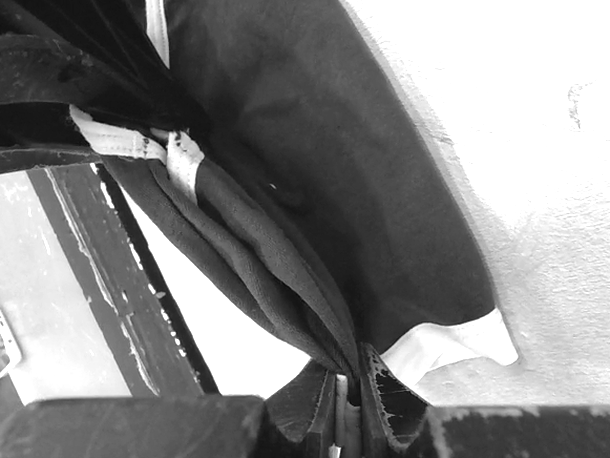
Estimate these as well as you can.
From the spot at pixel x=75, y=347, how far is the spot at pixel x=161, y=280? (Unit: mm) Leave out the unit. 207
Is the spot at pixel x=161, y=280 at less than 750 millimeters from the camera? yes
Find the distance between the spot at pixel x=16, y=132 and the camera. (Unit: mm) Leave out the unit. 140
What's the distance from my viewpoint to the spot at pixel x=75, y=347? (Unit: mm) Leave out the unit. 456
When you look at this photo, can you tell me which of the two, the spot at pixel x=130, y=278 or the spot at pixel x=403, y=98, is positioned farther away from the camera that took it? spot at pixel x=130, y=278
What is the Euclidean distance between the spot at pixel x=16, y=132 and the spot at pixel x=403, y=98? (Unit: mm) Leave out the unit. 115
